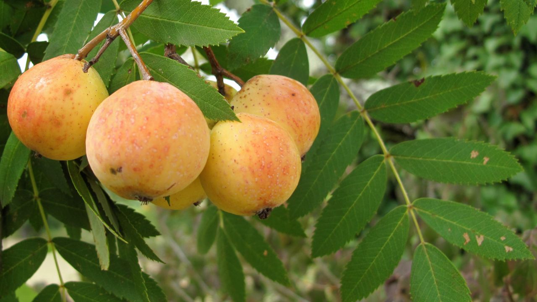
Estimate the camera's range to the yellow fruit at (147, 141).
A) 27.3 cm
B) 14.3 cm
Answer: B)
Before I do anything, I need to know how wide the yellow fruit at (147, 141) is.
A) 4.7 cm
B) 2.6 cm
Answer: B)
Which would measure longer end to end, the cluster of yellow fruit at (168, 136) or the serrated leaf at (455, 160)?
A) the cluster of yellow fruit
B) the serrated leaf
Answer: A)
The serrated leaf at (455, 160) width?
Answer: 1.3 cm
